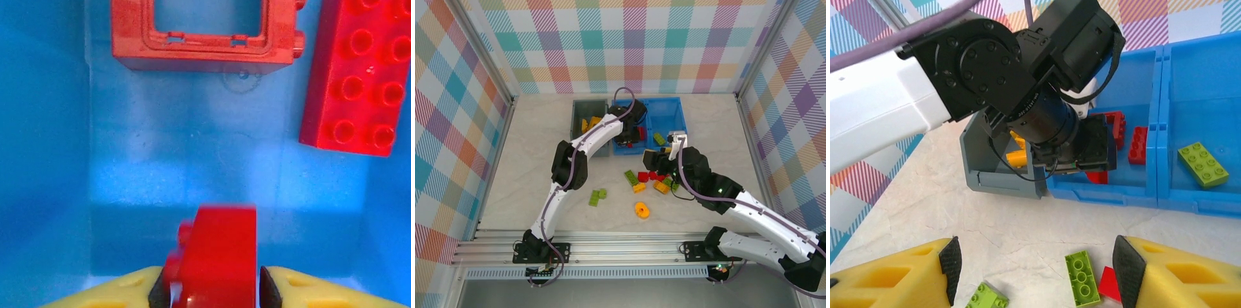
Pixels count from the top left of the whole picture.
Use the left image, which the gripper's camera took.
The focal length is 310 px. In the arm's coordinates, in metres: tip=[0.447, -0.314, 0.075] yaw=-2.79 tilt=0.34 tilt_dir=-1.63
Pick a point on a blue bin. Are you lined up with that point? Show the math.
Blue bin: at (29, 134)
Spot straight below the gripper: (214, 282)
Gap right in the image ~ -0.050 m
Gap up in the image ~ 0.045 m
Image right, in the arm's axes = (cos(yaw), sin(yaw)) = (cos(-2.79), sin(-2.79)) = (-0.939, -0.344)
Image up, in the arm's axes = (-sin(yaw), cos(yaw)) = (0.344, -0.939)
Move = gap right * image right + gap up * image up = -0.050 * (-0.939, -0.344) + 0.045 * (0.344, -0.939) = (0.062, -0.025) m
Goal = tip + move = (0.447, -0.314) + (0.062, -0.025) = (0.509, -0.339) m
Length of the move = sqrt(0.062**2 + (-0.025)**2) = 0.067 m
Lined up (within 0.02 m)? 0.067 >= 0.02, so no
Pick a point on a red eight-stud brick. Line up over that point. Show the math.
Red eight-stud brick: at (362, 66)
Spot straight below the gripper: (214, 282)
Gap right in the image ~ 0.061 m
Gap up in the image ~ 0.067 m
Image right, in the arm's axes = (cos(yaw), sin(yaw)) = (cos(-2.79), sin(-2.79)) = (-0.939, -0.344)
Image up, in the arm's axes = (-sin(yaw), cos(yaw)) = (0.344, -0.939)
Move = gap right * image right + gap up * image up = 0.061 * (-0.939, -0.344) + 0.067 * (0.344, -0.939) = (-0.034, -0.084) m
Goal = tip + move = (0.447, -0.314) + (-0.034, -0.084) = (0.413, -0.398) m
Length of the move = sqrt((-0.034)**2 + (-0.084)**2) = 0.091 m
Lined up to begin with (within 0.02 m)? 0.091 >= 0.02, so no
